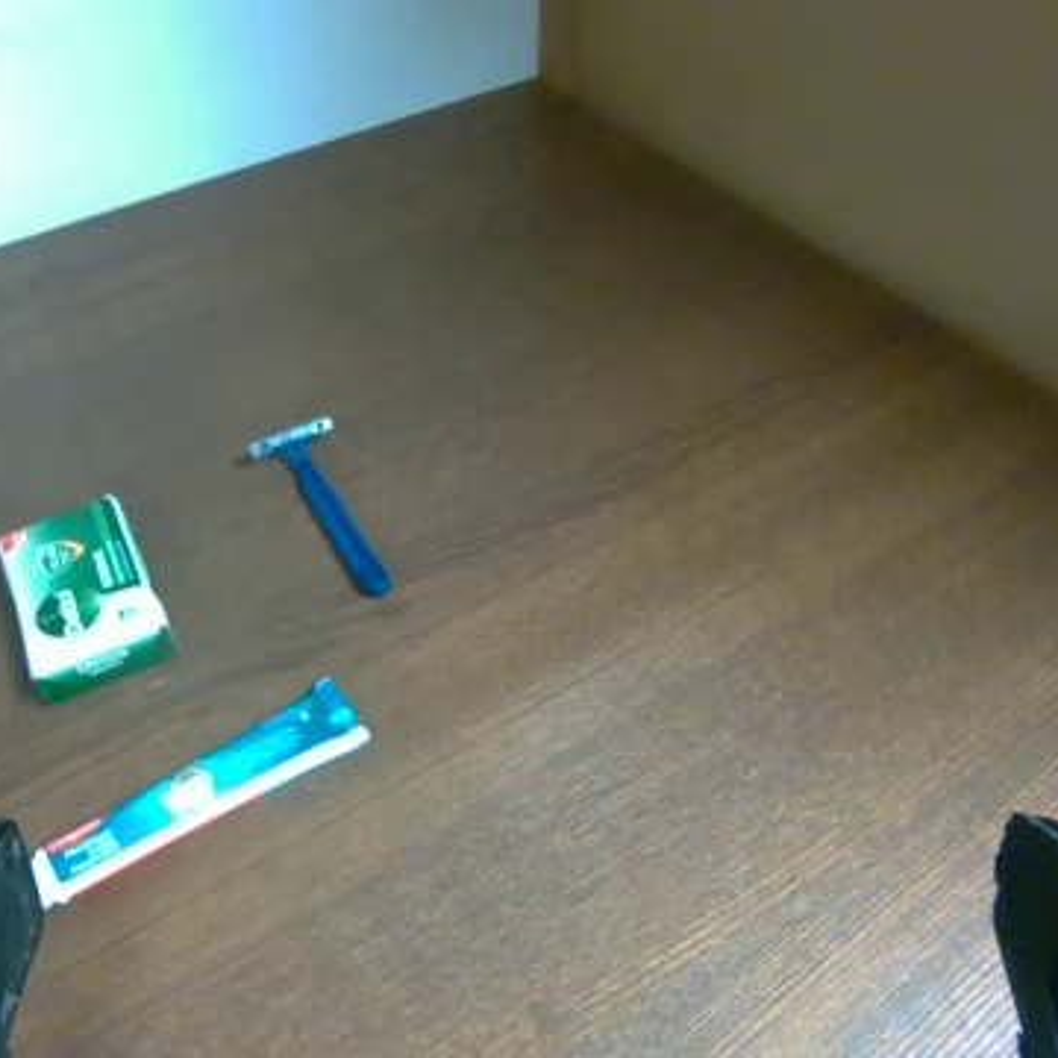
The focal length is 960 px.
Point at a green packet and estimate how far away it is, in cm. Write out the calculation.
Position in the image: (92, 618)
Endpoints: (18, 623), (144, 573)
Apparent span = √((144 - 18)² + (623 - 573)²) = 136 px
Actual span ≈ 5.5 cm
Depth = focal length × actual span / apparent span = 960 × 5.5 / 136 = 38.8 cm
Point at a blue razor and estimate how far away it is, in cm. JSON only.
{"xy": [286, 445], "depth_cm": 50.1}
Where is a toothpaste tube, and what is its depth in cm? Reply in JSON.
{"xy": [312, 733], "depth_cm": 38.3}
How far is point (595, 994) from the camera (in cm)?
32.6
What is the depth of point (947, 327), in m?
0.57
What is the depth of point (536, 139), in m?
0.73
